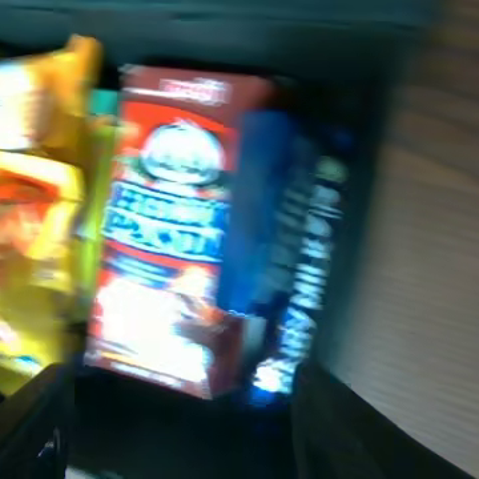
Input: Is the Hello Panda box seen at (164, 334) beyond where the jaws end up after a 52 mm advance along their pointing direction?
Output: Yes
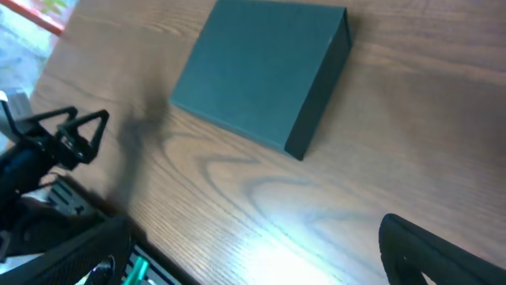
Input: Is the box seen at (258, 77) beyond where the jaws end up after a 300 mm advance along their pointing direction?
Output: No
